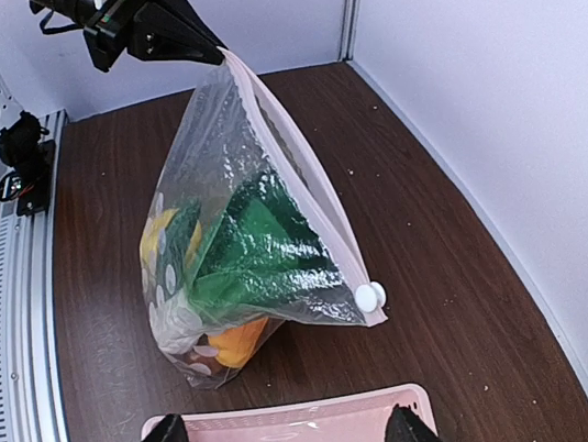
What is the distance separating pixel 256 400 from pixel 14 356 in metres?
0.358

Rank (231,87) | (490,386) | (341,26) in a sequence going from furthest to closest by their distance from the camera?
(341,26) > (490,386) > (231,87)

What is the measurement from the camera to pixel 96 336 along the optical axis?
0.443 metres

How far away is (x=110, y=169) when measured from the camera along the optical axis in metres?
0.627

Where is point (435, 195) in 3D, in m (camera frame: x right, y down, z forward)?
(0.249, -0.046, 0.624)

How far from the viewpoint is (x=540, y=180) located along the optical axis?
18.92 inches

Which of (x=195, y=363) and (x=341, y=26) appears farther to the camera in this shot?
(x=341, y=26)

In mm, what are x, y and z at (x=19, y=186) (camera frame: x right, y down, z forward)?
(-537, -72, 592)

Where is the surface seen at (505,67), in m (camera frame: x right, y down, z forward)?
(0.328, -0.239, 0.483)

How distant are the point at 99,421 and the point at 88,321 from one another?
143 millimetres

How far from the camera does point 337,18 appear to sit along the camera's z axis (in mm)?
836

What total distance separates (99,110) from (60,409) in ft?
2.169

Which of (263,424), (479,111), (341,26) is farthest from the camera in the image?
(341,26)

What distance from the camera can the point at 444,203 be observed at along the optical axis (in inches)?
24.21

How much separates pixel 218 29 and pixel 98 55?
0.575 metres

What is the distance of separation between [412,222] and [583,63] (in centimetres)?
36.2

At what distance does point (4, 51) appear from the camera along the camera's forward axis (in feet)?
1.866

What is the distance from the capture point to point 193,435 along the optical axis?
1.242 ft

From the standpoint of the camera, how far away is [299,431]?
15.36 inches

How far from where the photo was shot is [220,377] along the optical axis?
393 millimetres

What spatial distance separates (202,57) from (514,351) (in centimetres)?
54.1

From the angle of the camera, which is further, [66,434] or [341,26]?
[341,26]

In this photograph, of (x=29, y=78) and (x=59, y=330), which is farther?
(x=29, y=78)
